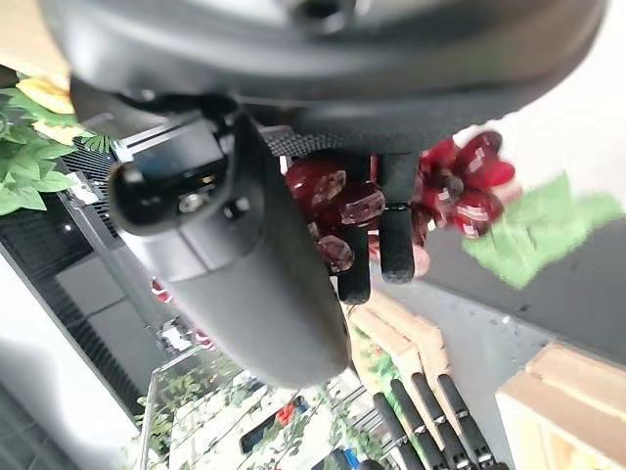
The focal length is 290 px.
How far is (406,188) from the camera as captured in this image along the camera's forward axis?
0.427 feet

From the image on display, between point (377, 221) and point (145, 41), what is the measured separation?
0.11m

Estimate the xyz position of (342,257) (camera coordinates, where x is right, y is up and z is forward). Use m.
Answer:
(0.012, -0.005, 0.109)

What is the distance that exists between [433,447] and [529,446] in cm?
29.8

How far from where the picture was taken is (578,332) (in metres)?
0.46

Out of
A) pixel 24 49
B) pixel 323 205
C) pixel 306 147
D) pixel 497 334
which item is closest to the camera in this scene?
pixel 306 147

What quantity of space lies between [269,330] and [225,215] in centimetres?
3.0

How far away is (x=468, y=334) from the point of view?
644 mm

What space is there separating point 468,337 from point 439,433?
441 millimetres

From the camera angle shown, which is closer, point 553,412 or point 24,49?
point 24,49

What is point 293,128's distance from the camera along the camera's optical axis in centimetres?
6.2

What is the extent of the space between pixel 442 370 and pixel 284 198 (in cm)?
71.1

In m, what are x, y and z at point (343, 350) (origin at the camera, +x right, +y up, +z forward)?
(0.010, -0.032, 0.088)

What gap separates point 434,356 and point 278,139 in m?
0.73

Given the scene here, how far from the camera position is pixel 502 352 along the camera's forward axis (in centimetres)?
57.4

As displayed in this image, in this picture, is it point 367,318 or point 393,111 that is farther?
point 367,318

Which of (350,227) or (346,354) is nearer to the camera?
(346,354)

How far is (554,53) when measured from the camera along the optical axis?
0.05 m

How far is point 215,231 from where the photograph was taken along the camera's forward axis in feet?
0.17

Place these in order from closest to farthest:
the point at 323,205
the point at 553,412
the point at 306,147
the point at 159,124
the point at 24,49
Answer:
the point at 159,124 < the point at 306,147 < the point at 323,205 < the point at 24,49 < the point at 553,412

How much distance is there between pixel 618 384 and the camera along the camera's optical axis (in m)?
0.38

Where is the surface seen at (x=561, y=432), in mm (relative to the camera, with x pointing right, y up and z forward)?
(317, -240, 368)

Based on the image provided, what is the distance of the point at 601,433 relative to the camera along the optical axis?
1.126 ft
